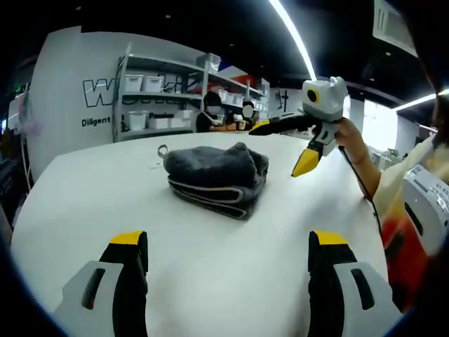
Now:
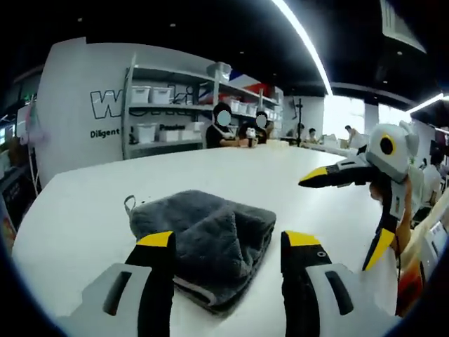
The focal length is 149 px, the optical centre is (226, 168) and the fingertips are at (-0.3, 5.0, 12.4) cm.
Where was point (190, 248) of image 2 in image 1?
[221, 163]
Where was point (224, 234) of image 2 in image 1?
[241, 153]
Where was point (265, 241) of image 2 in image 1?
[264, 173]
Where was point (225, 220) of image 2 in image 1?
[241, 145]
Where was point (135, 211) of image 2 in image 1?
[169, 153]
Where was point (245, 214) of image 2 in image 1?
[251, 150]
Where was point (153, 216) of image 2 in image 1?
[184, 157]
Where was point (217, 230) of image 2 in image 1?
[236, 151]
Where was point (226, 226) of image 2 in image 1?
[242, 148]
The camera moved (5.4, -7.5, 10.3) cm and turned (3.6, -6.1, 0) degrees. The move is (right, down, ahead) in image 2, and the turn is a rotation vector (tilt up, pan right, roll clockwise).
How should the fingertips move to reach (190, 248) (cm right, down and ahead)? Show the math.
Same point in image 1: (221, 163)
Lens distortion: too large to triangulate
Estimated depth ≈ 13.5 cm
Right of the camera ≈ -3.8 cm
Down from the camera ≈ 8.2 cm
From the fingertips = (right, down, depth) - fingertips = (-3.8, 8.2, 13.5) - (-0.3, 5.0, 12.4) = (-3.5, 3.2, 1.1) cm
Between the fingers? no
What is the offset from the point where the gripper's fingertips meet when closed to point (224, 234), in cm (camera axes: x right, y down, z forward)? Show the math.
Same point in image 1: (241, 153)
Lens distortion: small
With the camera's turn undone = (241, 153) rotated by (-3.6, 6.1, 0) degrees = (257, 162)
Parallax in y = 162 - 234 = -72 px
Pixels from centre = 162 - 168 = -6 px
Depth = (focal length · move down - pixels from centre · move ahead) / parallax = (149 · (-7.5) - (-6) · 10.3) / (-72) = (-1117.5 - (-61.8)) / (-72) = -1055.7 / (-72) = 14.7 cm
Right of the camera ≈ -0.3 cm
Down from the camera ≈ 7.0 cm
From the fingertips = (right, down, depth) - fingertips = (-0.3, 7.0, 14.7) - (-0.3, 5.0, 12.4) = (0.0, 2.0, 2.3) cm
Between the fingers? no
